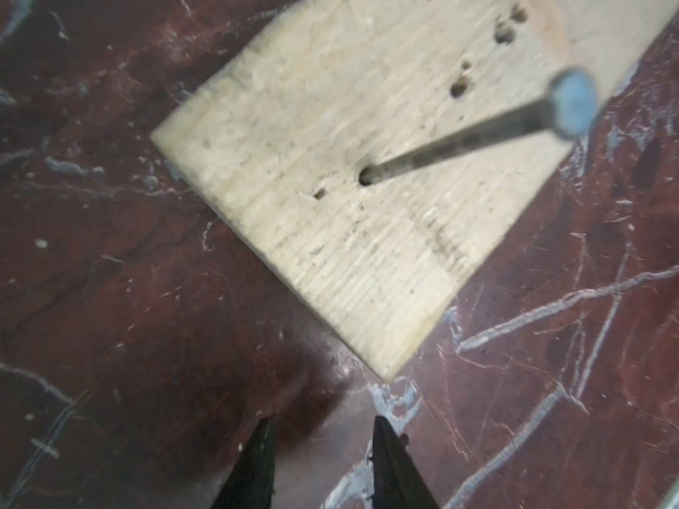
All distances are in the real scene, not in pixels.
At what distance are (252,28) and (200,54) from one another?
2.0 centimetres

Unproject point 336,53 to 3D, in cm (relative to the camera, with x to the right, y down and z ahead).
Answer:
(-0.1, -4.7, 7.9)

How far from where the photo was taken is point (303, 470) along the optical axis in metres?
0.117

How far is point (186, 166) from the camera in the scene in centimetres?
6.9

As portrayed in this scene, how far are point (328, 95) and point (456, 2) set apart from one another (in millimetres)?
46

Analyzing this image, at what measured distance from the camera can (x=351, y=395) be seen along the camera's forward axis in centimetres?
12.2

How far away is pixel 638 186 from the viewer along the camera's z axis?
0.542 ft

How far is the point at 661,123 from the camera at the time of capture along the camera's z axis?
170 millimetres

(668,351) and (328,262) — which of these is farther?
(668,351)

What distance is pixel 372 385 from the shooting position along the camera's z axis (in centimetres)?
12.4

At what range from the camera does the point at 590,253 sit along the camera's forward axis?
15.6cm

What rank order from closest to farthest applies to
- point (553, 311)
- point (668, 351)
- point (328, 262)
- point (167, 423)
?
point (328, 262), point (167, 423), point (553, 311), point (668, 351)

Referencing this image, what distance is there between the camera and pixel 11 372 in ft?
0.295

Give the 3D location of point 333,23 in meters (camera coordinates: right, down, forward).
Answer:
(-0.002, -0.054, 0.078)

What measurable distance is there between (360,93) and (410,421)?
0.114 meters

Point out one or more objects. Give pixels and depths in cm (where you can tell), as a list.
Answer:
- nail (457, 137)
- marble table (67, 312): 9.4 cm

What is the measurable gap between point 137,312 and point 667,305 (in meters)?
0.243

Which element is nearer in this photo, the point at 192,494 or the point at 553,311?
the point at 192,494
